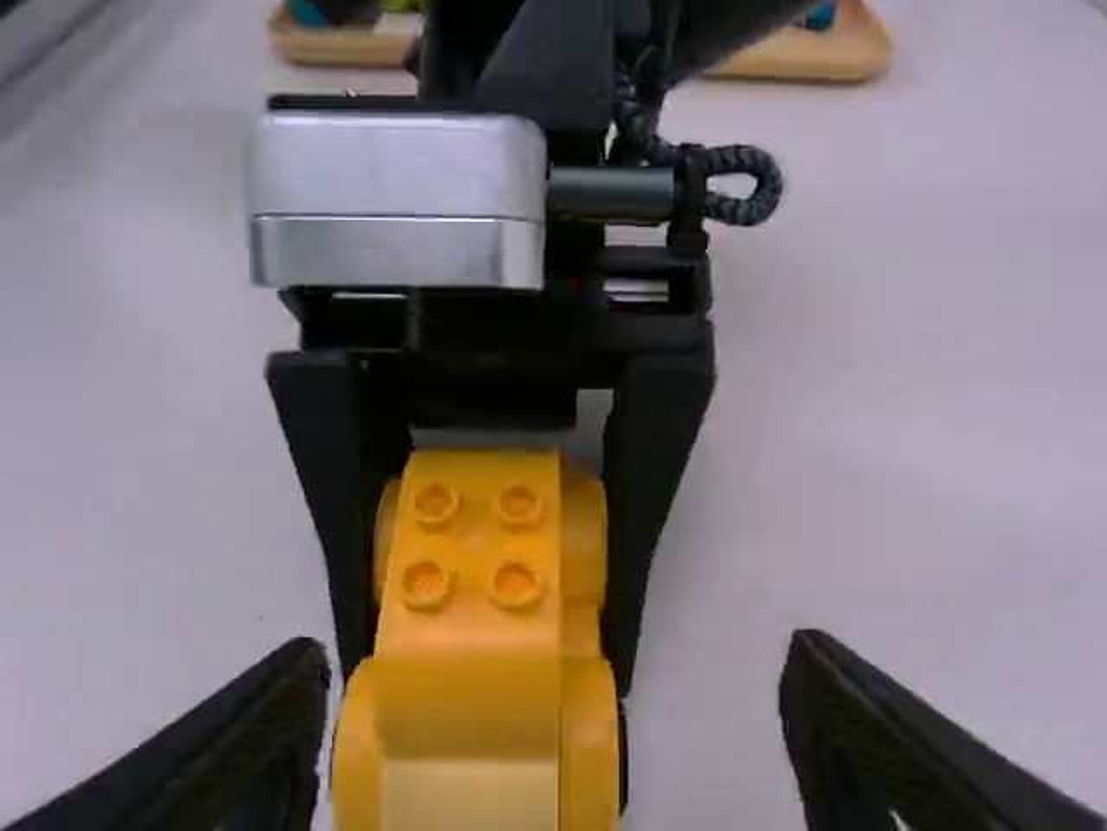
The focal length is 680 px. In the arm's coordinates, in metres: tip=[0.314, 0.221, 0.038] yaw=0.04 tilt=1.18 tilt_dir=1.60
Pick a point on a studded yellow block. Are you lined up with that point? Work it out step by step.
Studded yellow block: pixel (478, 726)
Going straight down, the gripper lands at: (556, 733)
Gap right in the picture ≈ -0.014 m
Gap up in the picture ≈ 0.001 m
Picture right, in the arm's axes = (cos(yaw), sin(yaw)) = (cos(0.04), sin(0.04)) = (0.999, 0.040)
Picture up, in the arm's axes = (-sin(yaw), cos(yaw)) = (-0.040, 0.999)
Move = gap right * picture right + gap up * picture up = -0.014 * (0.999, 0.040) + 0.001 * (-0.040, 0.999) = (-0.014, 0.000) m
New position = tip + move = (0.314, 0.221) + (-0.014, 0.000) = (0.300, 0.221) m
Distance to move = sqrt((-0.014)^2 + 0.000^2) = 0.014 m
Lined up (within 0.02 m)? 0.014 < 0.02, so yes
